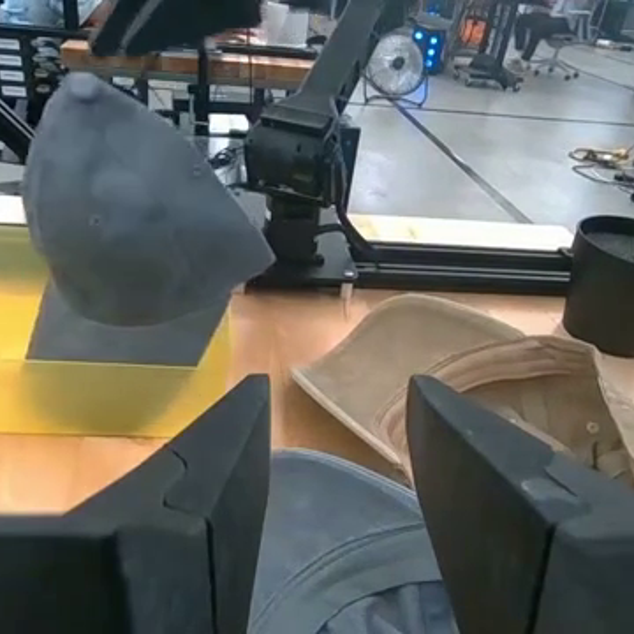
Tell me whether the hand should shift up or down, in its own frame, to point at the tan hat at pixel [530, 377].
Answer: It's down in the gripper's frame.
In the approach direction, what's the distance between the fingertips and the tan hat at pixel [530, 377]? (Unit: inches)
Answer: About 11.0 inches.
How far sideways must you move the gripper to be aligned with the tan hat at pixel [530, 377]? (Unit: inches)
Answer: About 6.8 inches to the right, I think.
